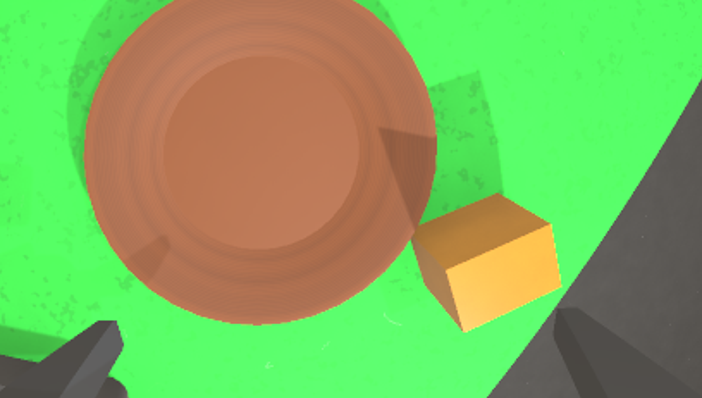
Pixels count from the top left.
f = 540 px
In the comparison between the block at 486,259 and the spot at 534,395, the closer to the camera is the block at 486,259.
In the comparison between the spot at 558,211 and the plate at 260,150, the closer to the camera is the plate at 260,150.
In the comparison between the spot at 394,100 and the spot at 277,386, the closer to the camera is the spot at 394,100.
